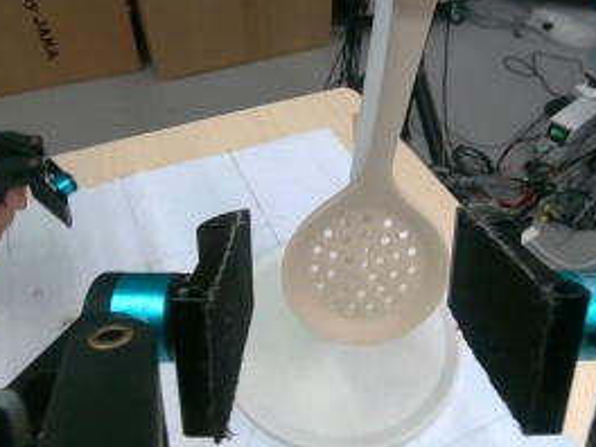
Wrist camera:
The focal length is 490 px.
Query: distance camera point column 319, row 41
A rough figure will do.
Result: Measured from the camera, point column 319, row 41 is 2.1 meters away.
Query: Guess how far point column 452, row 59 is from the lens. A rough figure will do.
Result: The z-distance from the camera to point column 452, row 59 is 2.0 meters.
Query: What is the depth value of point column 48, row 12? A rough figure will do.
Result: Point column 48, row 12 lies at roughly 1.7 meters from the camera.
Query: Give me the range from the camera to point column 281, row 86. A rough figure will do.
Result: Point column 281, row 86 sits 1.9 meters from the camera.
